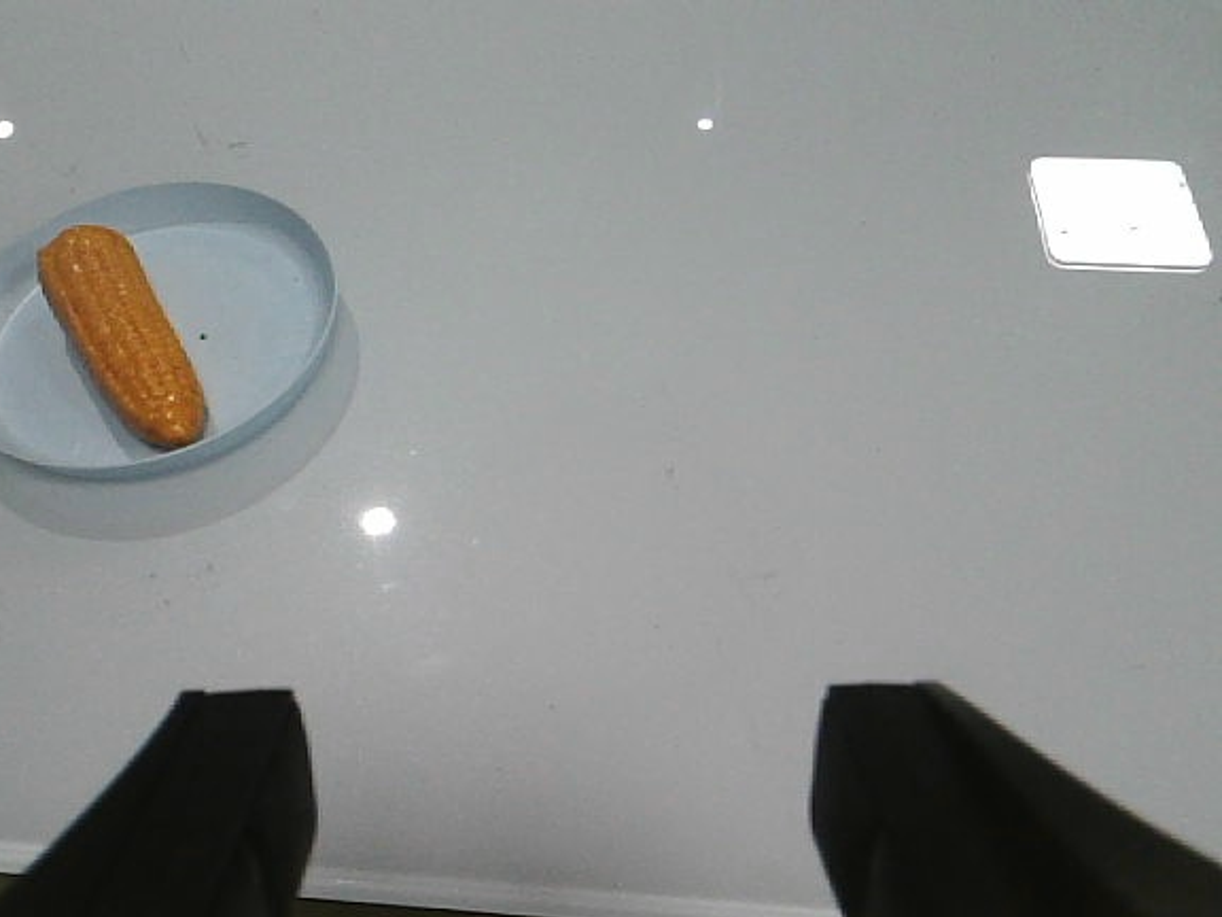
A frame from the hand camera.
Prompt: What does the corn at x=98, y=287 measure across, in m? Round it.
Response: ~0.04 meters.

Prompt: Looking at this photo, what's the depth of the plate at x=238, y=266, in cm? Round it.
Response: ~54 centimeters.

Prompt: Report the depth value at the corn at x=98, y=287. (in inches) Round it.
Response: ~19 inches.

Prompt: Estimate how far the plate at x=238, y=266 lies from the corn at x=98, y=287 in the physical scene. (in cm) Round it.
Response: ~8 centimeters.

